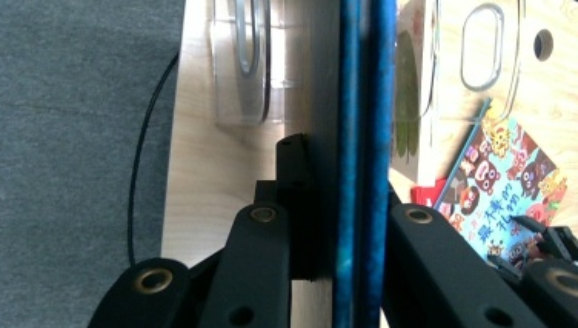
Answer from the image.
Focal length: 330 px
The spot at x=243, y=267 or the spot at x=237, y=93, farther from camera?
spot at x=237, y=93
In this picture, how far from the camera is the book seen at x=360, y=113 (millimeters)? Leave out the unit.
61
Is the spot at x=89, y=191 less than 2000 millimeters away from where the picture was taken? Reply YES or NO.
YES
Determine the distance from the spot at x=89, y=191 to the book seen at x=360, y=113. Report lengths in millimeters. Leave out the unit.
981
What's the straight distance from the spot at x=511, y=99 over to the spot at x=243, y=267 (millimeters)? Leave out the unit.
323
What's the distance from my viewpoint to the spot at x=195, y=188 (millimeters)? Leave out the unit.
340
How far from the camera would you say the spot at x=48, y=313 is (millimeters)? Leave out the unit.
874
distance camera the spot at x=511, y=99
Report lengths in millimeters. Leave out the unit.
297
